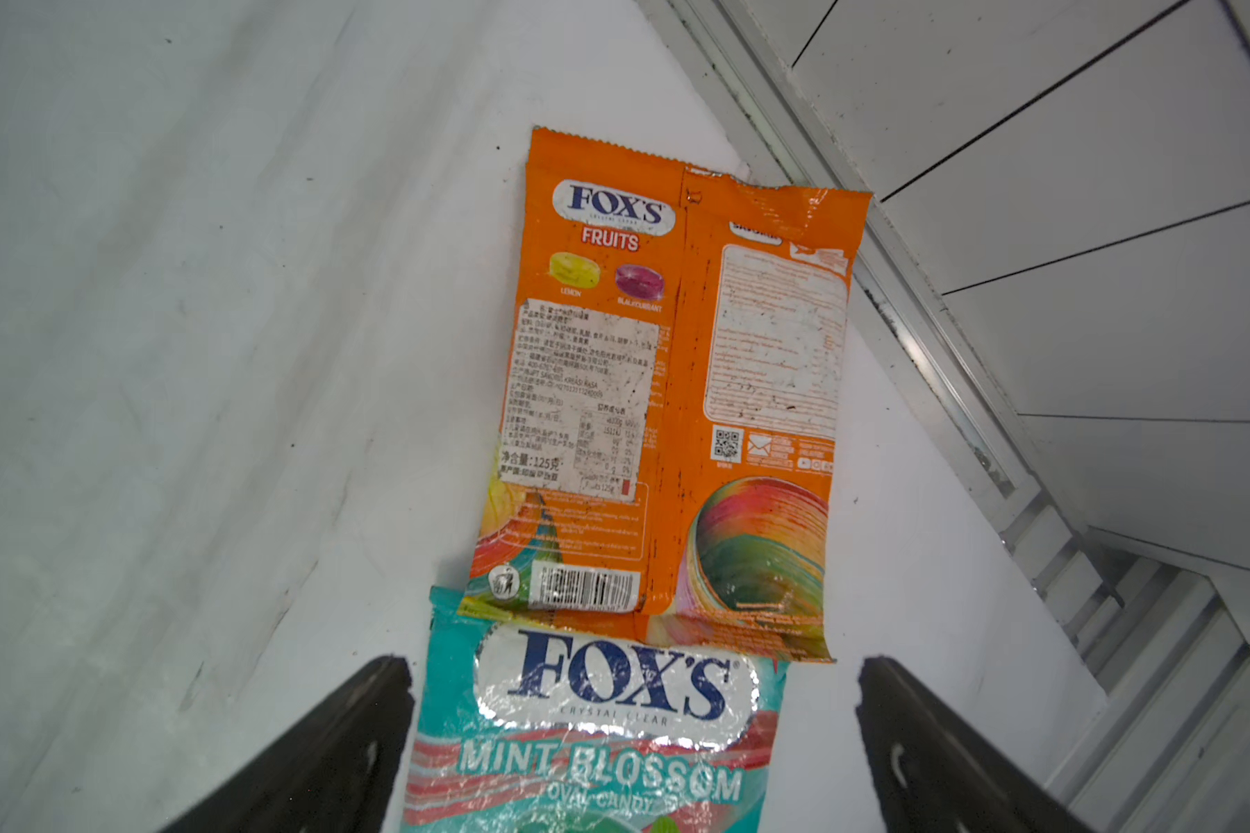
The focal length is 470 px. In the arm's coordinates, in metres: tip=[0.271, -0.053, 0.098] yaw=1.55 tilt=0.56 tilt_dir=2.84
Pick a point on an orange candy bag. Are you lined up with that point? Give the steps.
Orange candy bag: at (655, 522)
Where the gripper would land: (604, 591)
Offset right in the picture ≈ 0.018 m
Offset up in the picture ≈ 0.021 m
Picture right, in the arm's axes = (cos(yaw), sin(yaw)) = (cos(1.55), sin(1.55)) = (0.021, 1.000)
Picture up, in the arm's axes = (-sin(yaw), cos(yaw)) = (-1.000, 0.021)
Move = offset right × picture right + offset up × picture up = 0.018 × (0.021, 1.000) + 0.021 × (-1.000, 0.021) = (-0.021, 0.018) m
Goal = tip + move = (0.271, -0.053) + (-0.021, 0.018) = (0.250, -0.035) m
Length of the move = √((-0.021)² + 0.018²) = 0.028 m
Lined up (within 0.02 m)? 0.028 ≥ 0.02, so no
